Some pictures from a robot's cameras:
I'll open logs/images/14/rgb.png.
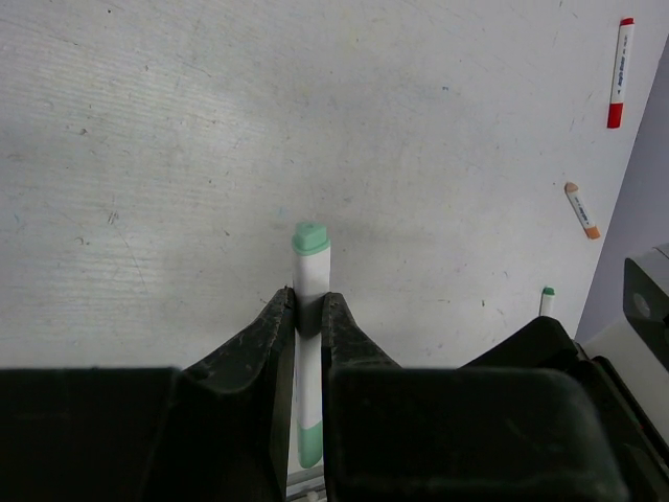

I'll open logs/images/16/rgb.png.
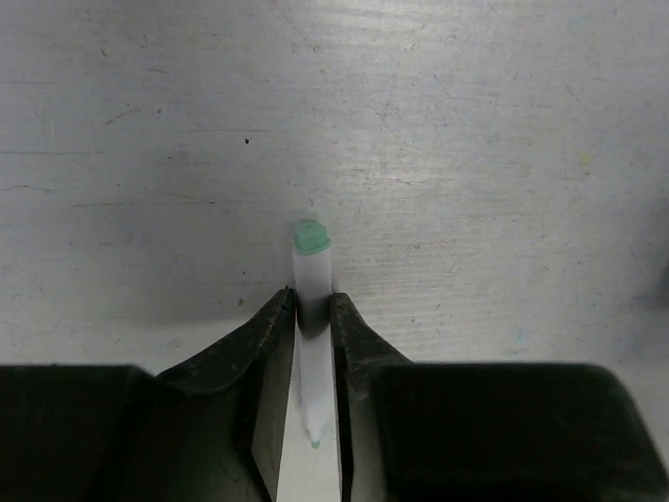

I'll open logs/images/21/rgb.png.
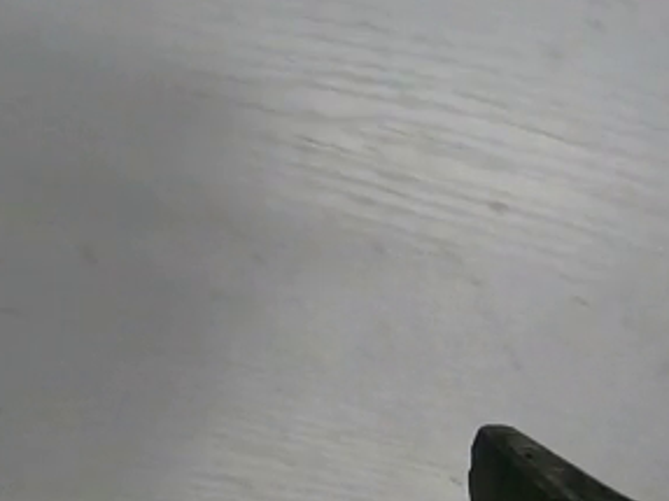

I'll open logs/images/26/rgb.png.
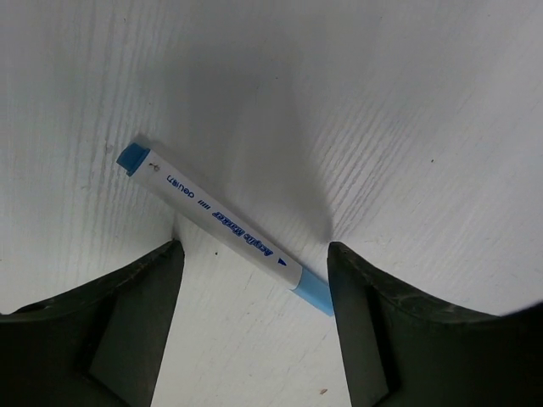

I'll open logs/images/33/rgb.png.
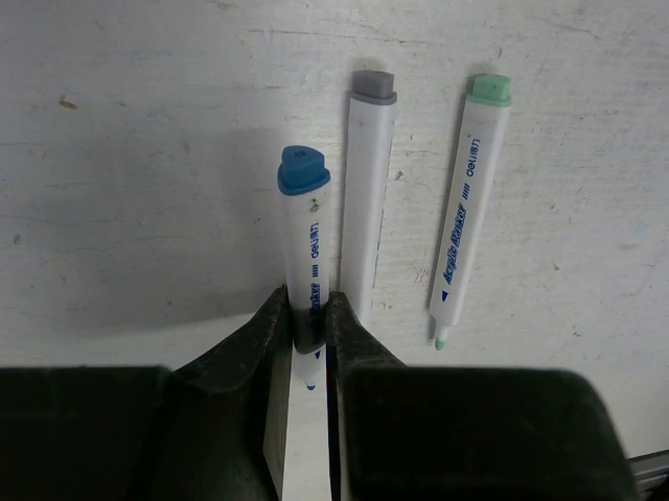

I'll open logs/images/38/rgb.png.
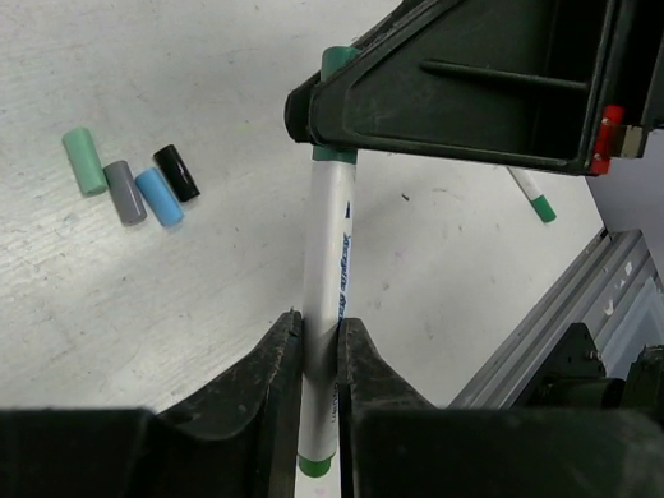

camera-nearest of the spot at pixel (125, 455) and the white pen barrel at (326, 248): spot at pixel (125, 455)
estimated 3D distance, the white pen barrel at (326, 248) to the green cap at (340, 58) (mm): 50
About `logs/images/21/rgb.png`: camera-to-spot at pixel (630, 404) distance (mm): 270
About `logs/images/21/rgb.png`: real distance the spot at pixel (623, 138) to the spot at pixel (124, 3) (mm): 138
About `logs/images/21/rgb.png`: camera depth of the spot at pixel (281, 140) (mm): 248
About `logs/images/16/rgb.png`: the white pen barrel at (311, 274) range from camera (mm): 142
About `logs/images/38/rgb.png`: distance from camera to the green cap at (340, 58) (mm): 133
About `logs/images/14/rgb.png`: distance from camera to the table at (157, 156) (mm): 226
